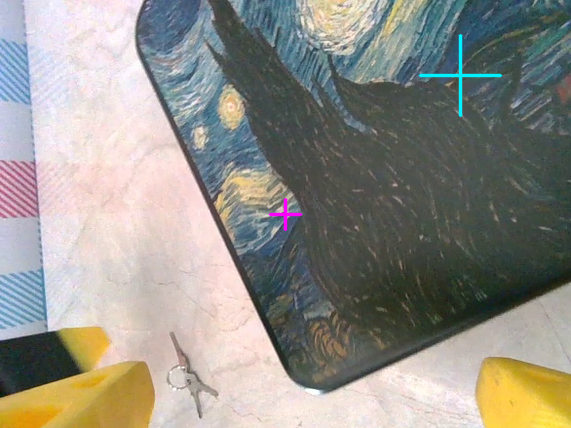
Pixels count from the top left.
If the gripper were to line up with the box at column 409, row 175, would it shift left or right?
Right.
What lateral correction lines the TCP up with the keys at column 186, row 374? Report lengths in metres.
Left by 0.11 m.
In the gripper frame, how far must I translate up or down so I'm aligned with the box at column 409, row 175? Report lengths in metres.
Up by 0.04 m.
